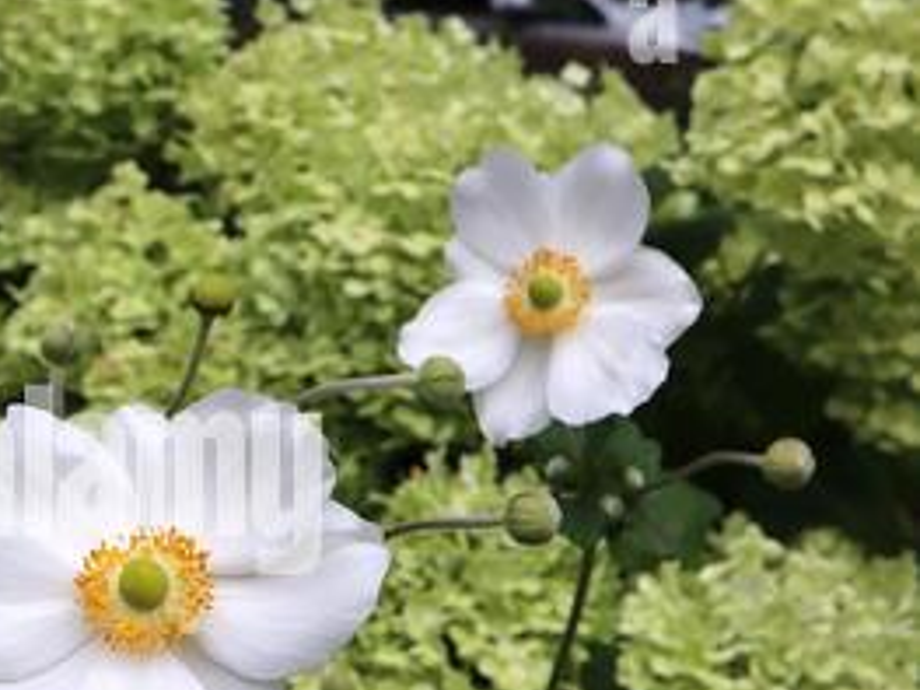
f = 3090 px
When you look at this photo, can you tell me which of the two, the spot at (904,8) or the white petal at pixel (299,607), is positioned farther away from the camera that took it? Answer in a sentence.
For the spot at (904,8) versus the white petal at pixel (299,607), the deeper object is the spot at (904,8).
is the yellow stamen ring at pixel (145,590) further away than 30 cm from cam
Yes.
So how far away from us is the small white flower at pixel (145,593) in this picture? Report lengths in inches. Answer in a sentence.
The camera is separated from the small white flower at pixel (145,593) by 18.9 in.
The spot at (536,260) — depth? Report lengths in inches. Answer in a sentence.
In this image, the depth of the spot at (536,260) is roughly 22.6 in.
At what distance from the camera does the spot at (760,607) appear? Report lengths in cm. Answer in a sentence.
Relative to the camera, the spot at (760,607) sits at a depth of 71.7 cm.
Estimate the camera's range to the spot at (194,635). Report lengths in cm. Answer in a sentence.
The spot at (194,635) sits 48.8 cm from the camera.
